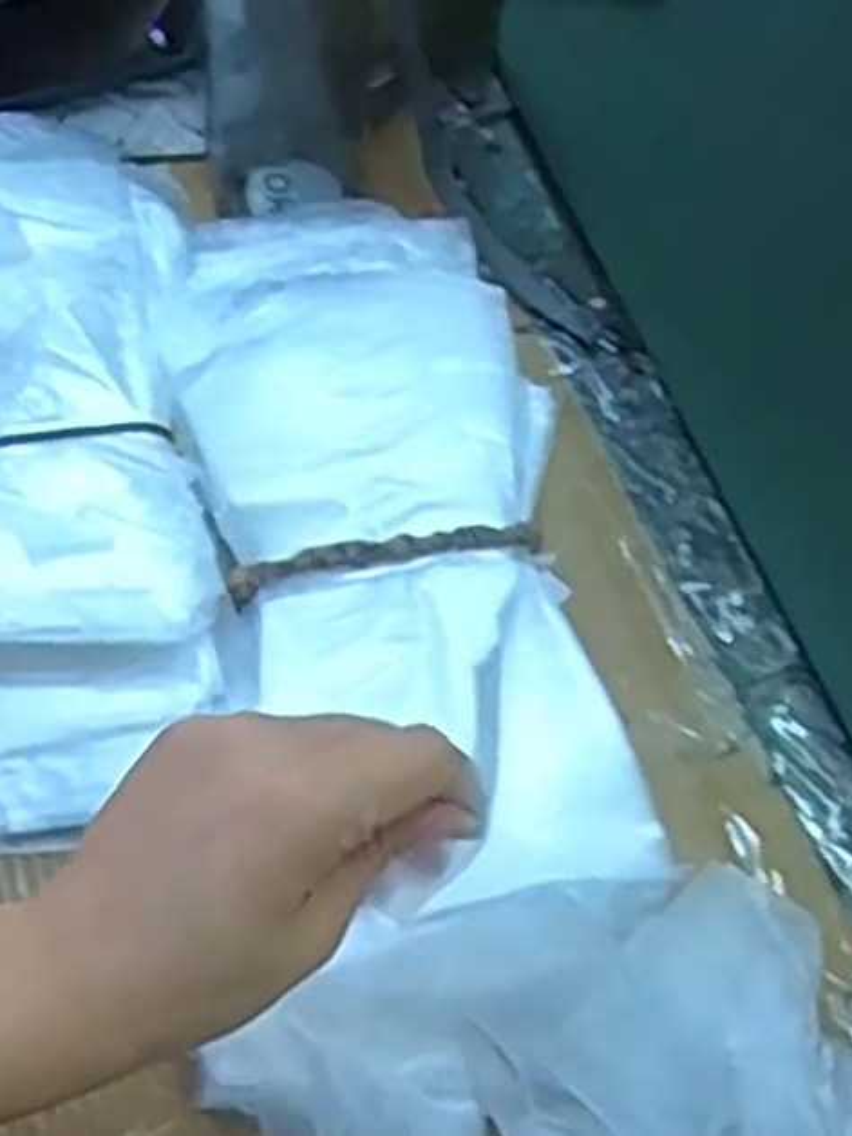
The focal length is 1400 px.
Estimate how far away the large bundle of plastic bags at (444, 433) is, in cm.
54.0
